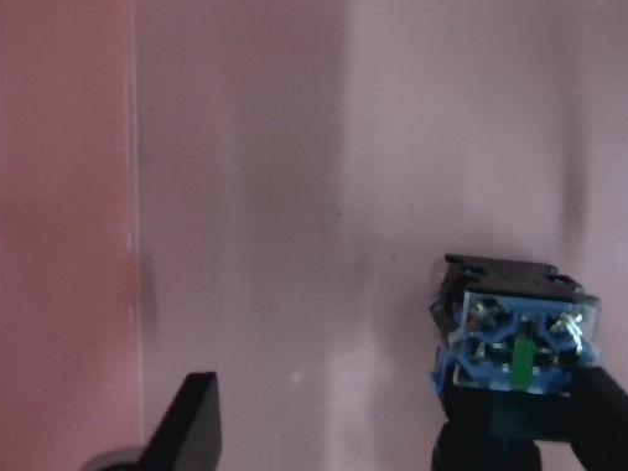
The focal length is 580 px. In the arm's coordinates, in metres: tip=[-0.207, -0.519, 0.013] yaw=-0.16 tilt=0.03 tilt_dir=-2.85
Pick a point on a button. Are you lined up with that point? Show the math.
Button: pixel (518, 345)
Going straight down, the gripper lands at: (388, 367)
Gap right in the image ~ 0.028 m
Gap up in the image ~ 0.024 m
Image right, in the arm's axes = (cos(yaw), sin(yaw)) = (cos(-0.16), sin(-0.16)) = (0.987, -0.159)
Image up, in the arm's axes = (-sin(yaw), cos(yaw)) = (0.159, 0.987)
Move = gap right * image right + gap up * image up = 0.028 * (0.987, -0.159) + 0.024 * (0.159, 0.987) = (0.031, 0.019) m
Target = tip + move = (-0.207, -0.519) + (0.031, 0.019) = (-0.176, -0.500) m
Distance to move = sqrt(0.031**2 + 0.019**2) = 0.036 m
Lined up (within 0.02 m)? 0.036 >= 0.02, so no
